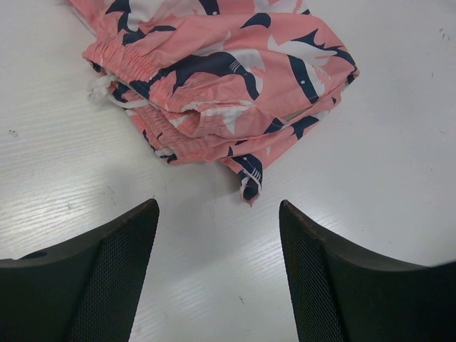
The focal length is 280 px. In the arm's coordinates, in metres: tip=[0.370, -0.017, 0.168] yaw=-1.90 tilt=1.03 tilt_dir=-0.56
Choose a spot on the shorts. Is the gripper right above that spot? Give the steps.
Shorts: pixel (214, 78)
Going straight down, the gripper lands at: (170, 203)
Error right in the picture ≈ 0.032 m
Error up in the picture ≈ 0.124 m
Picture right, in the arm's axes = (cos(yaw), sin(yaw)) = (cos(-1.90), sin(-1.90)) = (-0.323, -0.946)
Picture up, in the arm's axes = (-sin(yaw), cos(yaw)) = (0.946, -0.323)
Move = error right × picture right + error up × picture up = 0.032 × (-0.323, -0.946) + 0.124 × (0.946, -0.323) = (0.107, -0.070) m
Target = tip + move = (0.370, -0.017) + (0.107, -0.070) = (0.477, -0.087) m
Length of the move = √(0.107² + (-0.070)²) = 0.128 m
Lined up (within 0.02 m)? 0.128 ≥ 0.02, so no
